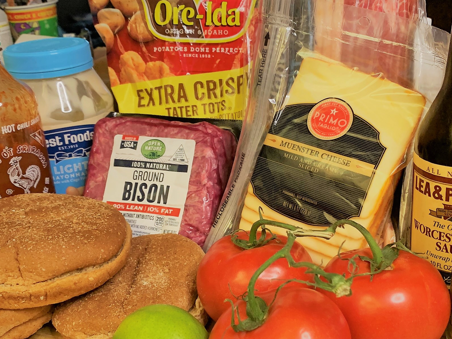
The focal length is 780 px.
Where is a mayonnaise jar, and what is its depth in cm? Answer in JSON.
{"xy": [63, 102], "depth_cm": 59.8}
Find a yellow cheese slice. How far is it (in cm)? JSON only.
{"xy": [373, 110], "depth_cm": 51.8}
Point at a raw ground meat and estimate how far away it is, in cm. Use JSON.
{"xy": [201, 171], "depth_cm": 58.9}
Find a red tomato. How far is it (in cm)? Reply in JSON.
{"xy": [393, 308], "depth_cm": 43.9}
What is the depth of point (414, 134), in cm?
51.2
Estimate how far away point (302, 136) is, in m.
0.54
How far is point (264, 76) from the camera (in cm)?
56.7
